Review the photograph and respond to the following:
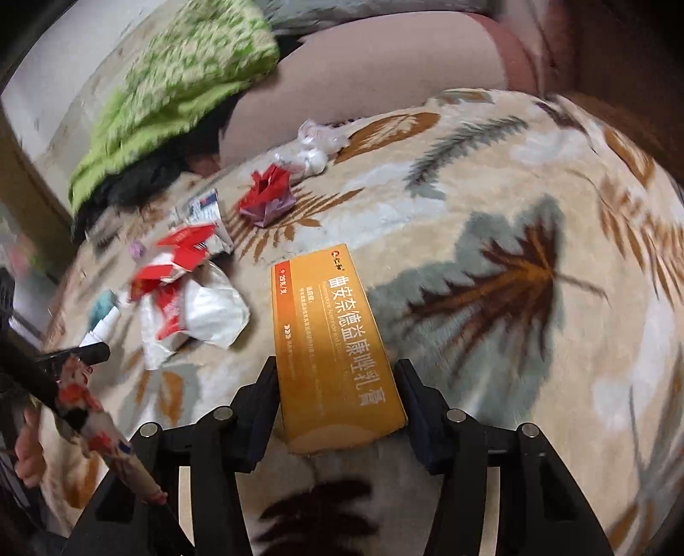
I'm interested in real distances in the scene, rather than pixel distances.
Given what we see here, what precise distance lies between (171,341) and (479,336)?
198 mm

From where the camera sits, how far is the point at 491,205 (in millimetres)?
153

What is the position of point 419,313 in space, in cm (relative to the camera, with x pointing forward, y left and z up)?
(12.9, -4.2, -0.9)

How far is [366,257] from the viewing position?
0.540 feet

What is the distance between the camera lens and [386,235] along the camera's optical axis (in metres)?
0.170

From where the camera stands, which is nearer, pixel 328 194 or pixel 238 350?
pixel 238 350

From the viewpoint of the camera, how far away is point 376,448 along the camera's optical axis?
0.096 metres

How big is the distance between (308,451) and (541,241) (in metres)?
0.167

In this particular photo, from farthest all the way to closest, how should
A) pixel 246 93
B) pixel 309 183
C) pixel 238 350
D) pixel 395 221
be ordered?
1. pixel 246 93
2. pixel 309 183
3. pixel 395 221
4. pixel 238 350

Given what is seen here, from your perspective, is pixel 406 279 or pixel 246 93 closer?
pixel 406 279

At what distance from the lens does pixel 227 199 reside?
303mm

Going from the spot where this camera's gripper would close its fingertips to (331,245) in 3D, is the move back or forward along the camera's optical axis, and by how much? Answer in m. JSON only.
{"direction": "forward", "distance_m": 0.053}

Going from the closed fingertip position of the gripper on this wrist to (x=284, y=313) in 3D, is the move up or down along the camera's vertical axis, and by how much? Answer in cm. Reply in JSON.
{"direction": "up", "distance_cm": 2.8}

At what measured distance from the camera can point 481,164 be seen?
0.600ft

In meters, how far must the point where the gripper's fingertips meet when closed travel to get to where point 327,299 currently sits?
0.037

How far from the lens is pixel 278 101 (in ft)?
1.210

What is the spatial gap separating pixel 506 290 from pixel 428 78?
1.453 feet

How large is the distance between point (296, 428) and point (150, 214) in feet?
1.795

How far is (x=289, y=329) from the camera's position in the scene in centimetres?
11.4

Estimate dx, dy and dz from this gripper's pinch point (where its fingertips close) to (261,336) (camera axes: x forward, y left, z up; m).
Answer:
(0.026, 0.048, 0.011)

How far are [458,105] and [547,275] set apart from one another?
334mm

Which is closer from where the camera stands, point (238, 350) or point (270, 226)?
point (238, 350)

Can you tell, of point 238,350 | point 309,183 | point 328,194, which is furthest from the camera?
point 309,183

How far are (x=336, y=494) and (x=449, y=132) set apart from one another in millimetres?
331

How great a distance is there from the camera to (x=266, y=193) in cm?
19.7

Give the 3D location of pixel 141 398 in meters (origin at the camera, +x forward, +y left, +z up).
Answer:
(0.153, 0.155, -0.082)

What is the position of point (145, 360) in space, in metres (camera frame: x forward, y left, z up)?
(0.175, 0.163, -0.055)
